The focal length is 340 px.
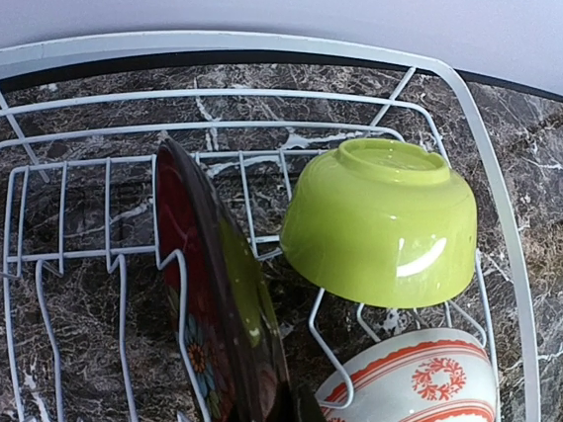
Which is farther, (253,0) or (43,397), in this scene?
(253,0)

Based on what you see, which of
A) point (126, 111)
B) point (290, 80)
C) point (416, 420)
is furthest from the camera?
point (290, 80)

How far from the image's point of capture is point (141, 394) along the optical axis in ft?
0.60

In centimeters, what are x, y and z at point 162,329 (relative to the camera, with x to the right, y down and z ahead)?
(-7.6, 7.6, 20.0)

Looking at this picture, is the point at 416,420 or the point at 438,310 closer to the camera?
the point at 416,420

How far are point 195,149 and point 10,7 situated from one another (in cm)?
19.9

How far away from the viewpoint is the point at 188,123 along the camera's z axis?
0.23 metres

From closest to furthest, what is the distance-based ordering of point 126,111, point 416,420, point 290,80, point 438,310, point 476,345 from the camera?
point 416,420
point 476,345
point 126,111
point 438,310
point 290,80

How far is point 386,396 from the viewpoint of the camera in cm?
12.9

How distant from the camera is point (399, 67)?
13.58 inches

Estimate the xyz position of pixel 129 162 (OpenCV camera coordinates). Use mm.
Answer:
(-111, -36, 228)

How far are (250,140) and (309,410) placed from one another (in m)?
0.22

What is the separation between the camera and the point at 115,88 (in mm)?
243

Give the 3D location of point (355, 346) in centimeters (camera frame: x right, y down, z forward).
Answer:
(5.5, 9.9, 23.1)

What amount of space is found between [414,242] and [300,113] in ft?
0.60

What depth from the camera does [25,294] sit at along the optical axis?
178 mm

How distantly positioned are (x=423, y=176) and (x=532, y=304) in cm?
29.8

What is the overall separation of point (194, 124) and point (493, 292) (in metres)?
0.31

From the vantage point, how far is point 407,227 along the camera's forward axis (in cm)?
13.3

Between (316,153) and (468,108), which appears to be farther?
(316,153)

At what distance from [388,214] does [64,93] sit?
26.2 cm

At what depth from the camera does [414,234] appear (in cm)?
13.3

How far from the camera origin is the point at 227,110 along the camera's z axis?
26.4 centimetres
